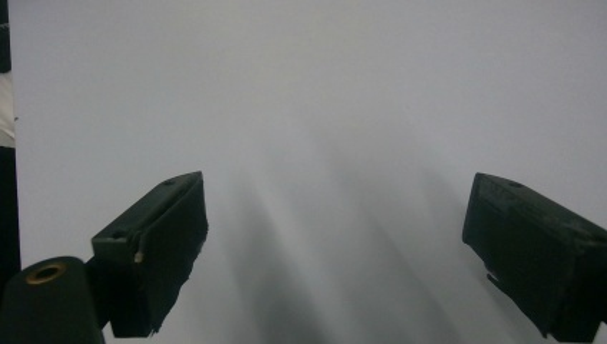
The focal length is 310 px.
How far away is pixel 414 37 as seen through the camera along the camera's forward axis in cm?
19.3

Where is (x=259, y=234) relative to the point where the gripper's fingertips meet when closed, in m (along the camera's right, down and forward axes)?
(-0.027, 0.020, 0.021)

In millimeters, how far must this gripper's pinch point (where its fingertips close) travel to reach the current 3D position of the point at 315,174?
35

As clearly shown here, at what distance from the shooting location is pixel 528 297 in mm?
70

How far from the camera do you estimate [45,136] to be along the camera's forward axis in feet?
0.563

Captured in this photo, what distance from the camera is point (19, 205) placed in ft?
0.491

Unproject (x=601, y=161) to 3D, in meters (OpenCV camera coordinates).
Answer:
(0.135, -0.005, 0.140)

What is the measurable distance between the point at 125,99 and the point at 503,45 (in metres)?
0.226

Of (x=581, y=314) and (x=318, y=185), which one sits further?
(x=318, y=185)

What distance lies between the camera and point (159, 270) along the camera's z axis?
6.8cm

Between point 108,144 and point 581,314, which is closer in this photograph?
point 581,314

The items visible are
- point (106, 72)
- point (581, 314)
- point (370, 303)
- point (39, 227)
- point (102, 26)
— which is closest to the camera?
point (581, 314)

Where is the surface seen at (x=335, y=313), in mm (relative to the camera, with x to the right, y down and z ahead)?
(12, 53, 115)

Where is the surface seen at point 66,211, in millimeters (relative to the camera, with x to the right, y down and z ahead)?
(-112, 19, 146)

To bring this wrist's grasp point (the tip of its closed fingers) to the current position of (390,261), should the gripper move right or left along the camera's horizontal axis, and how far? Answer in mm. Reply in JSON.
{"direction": "right", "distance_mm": 26}

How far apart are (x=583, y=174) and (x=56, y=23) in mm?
339

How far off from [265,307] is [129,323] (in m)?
0.062

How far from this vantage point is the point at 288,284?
0.401ft

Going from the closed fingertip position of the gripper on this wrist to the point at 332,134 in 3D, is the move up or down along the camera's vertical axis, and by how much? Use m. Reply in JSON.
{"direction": "up", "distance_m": 0.026}

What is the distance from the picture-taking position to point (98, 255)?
61mm

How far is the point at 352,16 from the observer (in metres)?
0.208

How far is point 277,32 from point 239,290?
162 mm

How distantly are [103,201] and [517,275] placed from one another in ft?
0.538

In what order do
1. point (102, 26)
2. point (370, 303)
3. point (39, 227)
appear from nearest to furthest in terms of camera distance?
point (370, 303) → point (39, 227) → point (102, 26)

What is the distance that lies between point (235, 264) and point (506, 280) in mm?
94

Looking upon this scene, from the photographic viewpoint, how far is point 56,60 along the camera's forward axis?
206 mm

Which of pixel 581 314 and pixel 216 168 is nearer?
pixel 581 314
